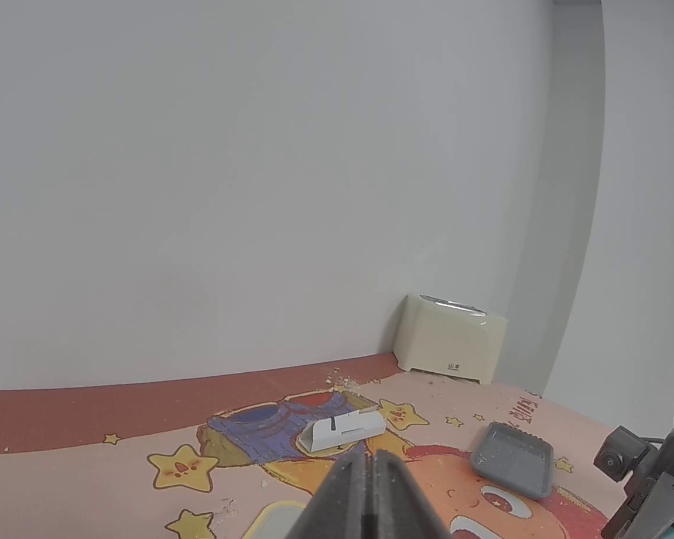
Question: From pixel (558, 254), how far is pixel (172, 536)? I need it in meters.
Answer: 1.575 meters.

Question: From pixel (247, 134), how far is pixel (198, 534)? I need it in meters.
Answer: 0.433 meters.

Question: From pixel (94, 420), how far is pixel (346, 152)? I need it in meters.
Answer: 0.516 meters.

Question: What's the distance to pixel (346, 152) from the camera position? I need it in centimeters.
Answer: 51.1 centimeters.

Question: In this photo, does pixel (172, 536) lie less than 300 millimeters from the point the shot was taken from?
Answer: Yep.

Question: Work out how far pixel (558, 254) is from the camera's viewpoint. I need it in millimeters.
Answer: 1204 millimeters.

